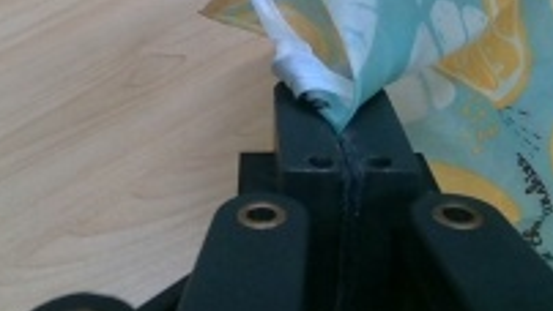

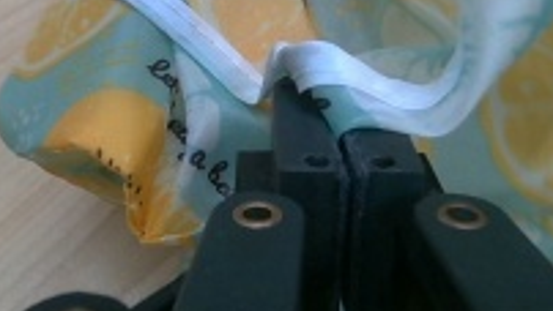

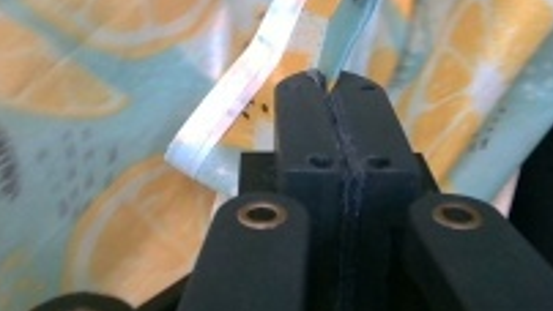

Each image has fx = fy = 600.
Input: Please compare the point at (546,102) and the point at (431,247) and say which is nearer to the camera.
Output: the point at (431,247)
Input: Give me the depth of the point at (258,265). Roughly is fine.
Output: I'd estimate 6 cm.
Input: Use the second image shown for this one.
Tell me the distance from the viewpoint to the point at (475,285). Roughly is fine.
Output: It's about 6 cm away.
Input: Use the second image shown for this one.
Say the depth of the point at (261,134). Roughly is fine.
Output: Maybe 11 cm.
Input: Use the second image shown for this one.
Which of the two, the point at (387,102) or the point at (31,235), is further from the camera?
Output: The point at (31,235) is further.
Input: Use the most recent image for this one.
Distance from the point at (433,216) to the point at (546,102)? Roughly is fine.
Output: It's about 6 cm.
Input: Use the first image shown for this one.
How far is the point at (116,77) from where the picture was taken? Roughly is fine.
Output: The camera is 28 cm from the point at (116,77).
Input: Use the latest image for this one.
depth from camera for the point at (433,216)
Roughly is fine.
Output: It's about 7 cm away.
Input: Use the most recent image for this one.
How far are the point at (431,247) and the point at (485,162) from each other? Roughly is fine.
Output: Somewhere around 5 cm.
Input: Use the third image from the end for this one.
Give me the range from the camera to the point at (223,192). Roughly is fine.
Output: Roughly 26 cm.
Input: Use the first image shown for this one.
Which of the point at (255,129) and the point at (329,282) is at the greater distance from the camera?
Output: I think the point at (255,129).
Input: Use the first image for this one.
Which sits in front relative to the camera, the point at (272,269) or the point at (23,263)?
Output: That's the point at (272,269).
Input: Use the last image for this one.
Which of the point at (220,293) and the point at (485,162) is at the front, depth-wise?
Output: Going with the point at (220,293).
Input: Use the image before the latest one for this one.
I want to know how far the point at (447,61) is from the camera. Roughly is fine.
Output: It's 10 cm away.
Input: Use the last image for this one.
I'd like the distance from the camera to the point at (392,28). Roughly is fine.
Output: It's 12 cm away.
